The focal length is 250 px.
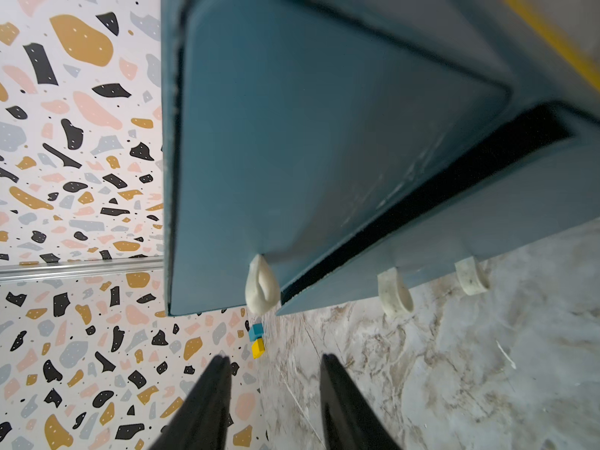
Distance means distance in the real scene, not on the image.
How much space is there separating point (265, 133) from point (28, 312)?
892 millimetres

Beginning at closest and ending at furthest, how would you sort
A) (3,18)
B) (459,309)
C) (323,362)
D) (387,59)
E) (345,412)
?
(387,59), (345,412), (323,362), (459,309), (3,18)

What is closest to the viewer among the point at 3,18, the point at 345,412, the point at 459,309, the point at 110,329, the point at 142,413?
the point at 345,412

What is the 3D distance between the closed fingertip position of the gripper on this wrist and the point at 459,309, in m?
0.195

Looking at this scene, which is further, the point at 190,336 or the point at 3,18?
the point at 190,336

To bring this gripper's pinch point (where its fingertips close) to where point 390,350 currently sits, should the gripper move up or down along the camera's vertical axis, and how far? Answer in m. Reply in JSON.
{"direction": "down", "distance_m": 0.078}

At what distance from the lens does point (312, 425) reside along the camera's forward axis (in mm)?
436

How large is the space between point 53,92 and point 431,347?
1.893 ft

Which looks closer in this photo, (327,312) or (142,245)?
(327,312)

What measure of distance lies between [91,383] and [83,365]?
45mm

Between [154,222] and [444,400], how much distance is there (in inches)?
26.04

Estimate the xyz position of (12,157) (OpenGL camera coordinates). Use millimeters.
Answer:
(-499, 109, -389)

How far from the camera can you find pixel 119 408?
57.4 centimetres

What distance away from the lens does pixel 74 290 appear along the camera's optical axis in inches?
25.14

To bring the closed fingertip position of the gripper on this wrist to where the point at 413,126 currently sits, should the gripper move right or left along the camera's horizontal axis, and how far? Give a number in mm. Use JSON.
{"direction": "right", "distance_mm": 35}

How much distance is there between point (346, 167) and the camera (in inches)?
2.64

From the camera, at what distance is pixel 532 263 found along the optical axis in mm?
186

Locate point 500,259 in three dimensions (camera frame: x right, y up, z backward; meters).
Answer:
(0.146, -0.024, -0.202)

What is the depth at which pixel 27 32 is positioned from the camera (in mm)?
284

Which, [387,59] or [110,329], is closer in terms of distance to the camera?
[387,59]

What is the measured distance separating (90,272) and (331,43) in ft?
2.882

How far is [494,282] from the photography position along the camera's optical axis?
205 millimetres

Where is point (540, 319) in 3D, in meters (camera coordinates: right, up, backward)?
(0.157, -0.058, -0.184)

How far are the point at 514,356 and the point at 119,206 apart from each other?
686 mm

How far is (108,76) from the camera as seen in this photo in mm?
351

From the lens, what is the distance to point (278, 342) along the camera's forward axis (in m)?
0.550

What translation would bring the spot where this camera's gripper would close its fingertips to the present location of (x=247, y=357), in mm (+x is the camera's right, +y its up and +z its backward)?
(-152, -319, -653)
